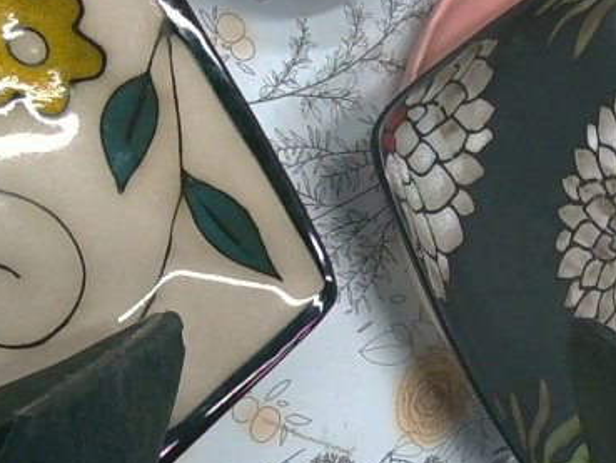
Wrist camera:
Which of the cream flowered plate at pixel (x=70, y=178) and the black flowered plate at pixel (x=553, y=179) is closer to the fingertips?
the cream flowered plate
